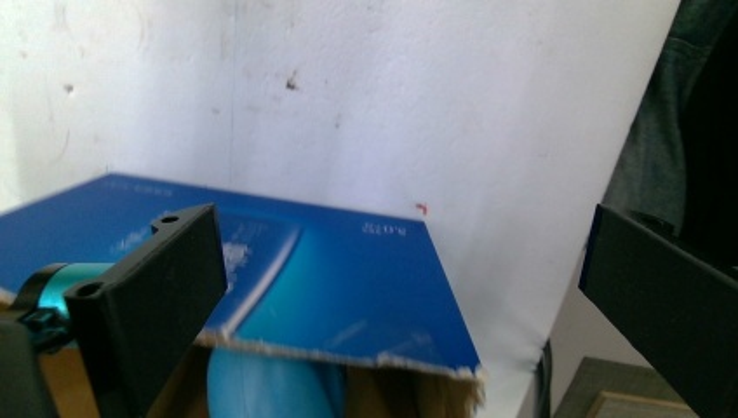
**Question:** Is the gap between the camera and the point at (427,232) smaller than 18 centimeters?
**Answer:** Nope

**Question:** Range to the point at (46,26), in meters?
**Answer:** Roughly 0.250 meters

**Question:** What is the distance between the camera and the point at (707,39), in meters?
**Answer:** Roughly 0.347 meters

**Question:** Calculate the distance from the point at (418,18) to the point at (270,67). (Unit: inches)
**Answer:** Roughly 4.2 inches

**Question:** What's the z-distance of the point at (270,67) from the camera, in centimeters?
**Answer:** Roughly 26.3 centimeters

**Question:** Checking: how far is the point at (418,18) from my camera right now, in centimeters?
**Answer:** Roughly 25.6 centimeters

